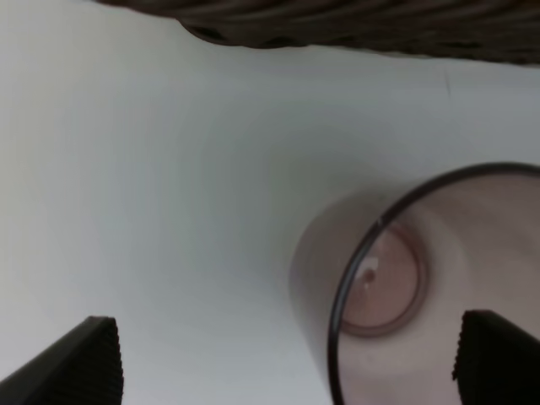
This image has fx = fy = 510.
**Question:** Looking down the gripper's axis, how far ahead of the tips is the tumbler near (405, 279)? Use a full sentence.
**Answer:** In the gripper's forward direction, the gap from the tips to the tumbler near (405, 279) measures 6.7 centimetres.

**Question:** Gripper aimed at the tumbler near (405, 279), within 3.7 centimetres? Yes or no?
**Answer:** No.

